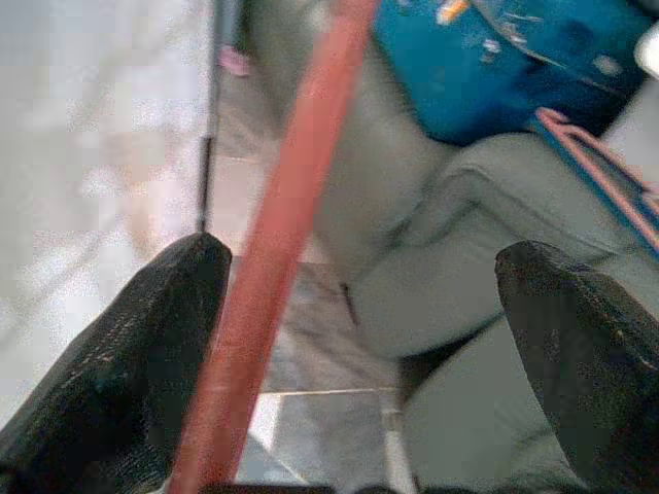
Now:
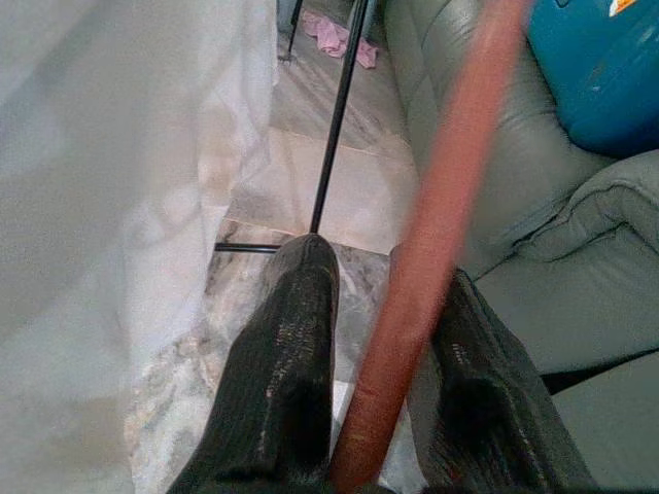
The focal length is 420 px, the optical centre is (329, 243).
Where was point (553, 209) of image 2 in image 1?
[419, 197]
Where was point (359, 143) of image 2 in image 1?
[237, 151]
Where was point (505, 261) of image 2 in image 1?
[385, 250]
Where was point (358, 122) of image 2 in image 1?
[234, 131]
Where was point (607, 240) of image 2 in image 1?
[465, 220]
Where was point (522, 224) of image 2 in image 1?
[396, 214]
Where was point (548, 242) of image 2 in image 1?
[419, 228]
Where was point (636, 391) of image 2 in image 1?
[503, 348]
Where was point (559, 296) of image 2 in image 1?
[435, 276]
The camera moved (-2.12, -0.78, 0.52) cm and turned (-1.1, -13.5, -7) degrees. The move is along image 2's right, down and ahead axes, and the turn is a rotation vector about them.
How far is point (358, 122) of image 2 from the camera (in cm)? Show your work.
Match in image 1: (234, 131)
Lens distortion: small
With the camera's turn undone = (234, 131) rotated by (1.1, 13.5, 7) degrees = (349, 120)
Parallax in x = 349 − 358 = -9 px, too small to triangulate
Depth by eye ≈ 111.7 cm
